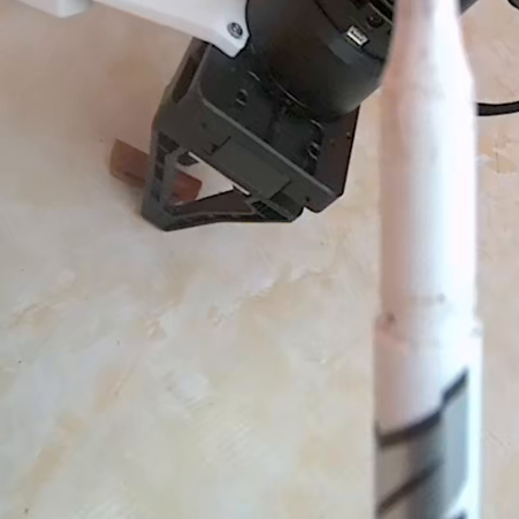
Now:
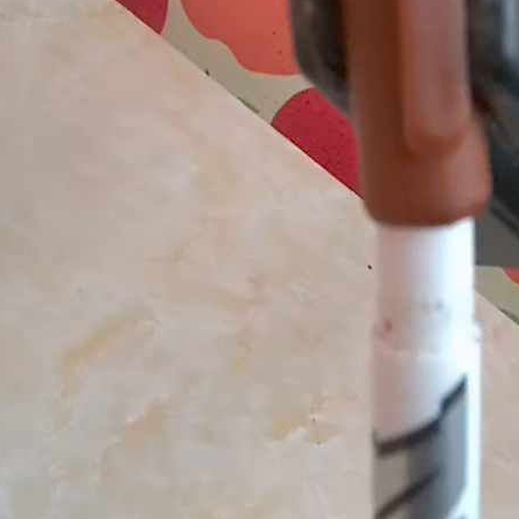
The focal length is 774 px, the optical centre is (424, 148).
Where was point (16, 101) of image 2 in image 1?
out of view
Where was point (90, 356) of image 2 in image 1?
hidden
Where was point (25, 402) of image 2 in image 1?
hidden
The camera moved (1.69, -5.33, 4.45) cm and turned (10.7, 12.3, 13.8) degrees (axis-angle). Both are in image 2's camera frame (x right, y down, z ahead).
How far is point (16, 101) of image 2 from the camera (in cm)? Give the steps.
In image 1: out of view, so can't triangulate
Depth ≈ 54.9 cm
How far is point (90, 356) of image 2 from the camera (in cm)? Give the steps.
In image 1: hidden, so can't triangulate
Depth ≈ 41.8 cm
